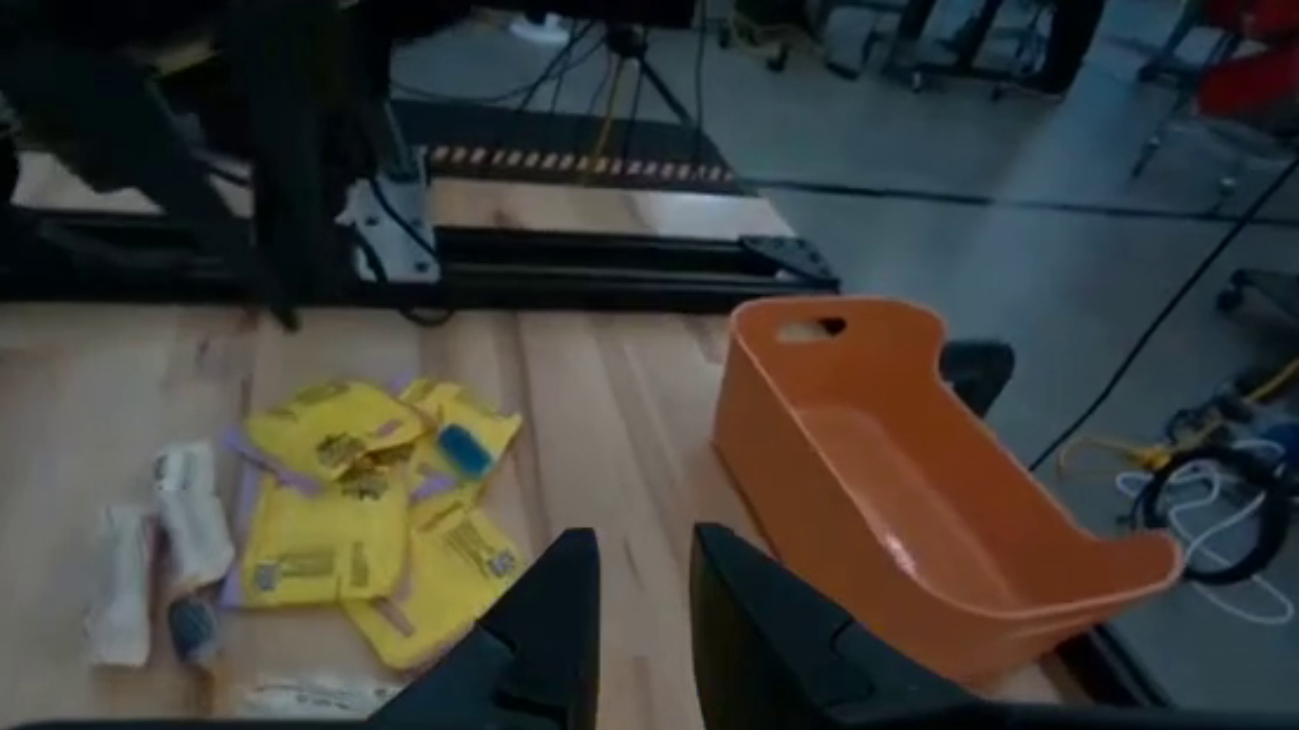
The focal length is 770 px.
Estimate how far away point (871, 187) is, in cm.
298.1
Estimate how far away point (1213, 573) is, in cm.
156.7
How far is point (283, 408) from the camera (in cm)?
39.6
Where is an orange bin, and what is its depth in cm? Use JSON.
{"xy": [909, 519], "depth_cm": 41.9}
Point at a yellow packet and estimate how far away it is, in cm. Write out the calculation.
Position in the image: (323, 549)
Edge pixels: (246, 541), (406, 530)
Apparent size = sqrt((406 - 246)^2 + (541 - 530)^2) = 160 px
Physical size ≈ 7.0 cm
Distance = focal length * physical size / apparent size = 770 * 7.0 / 160 = 33.7 cm
